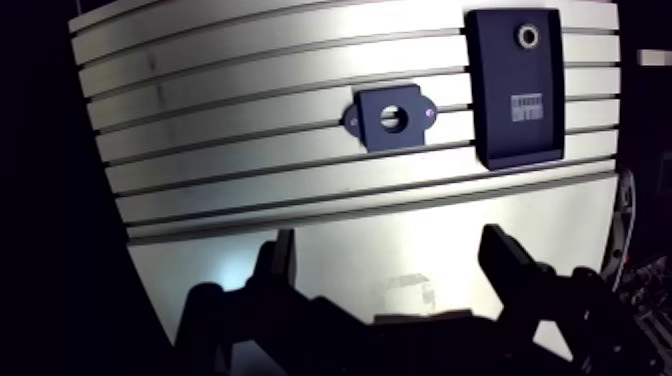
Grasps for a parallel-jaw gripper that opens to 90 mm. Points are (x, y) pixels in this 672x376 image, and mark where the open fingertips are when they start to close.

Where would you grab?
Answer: [[525, 15], [526, 58]]

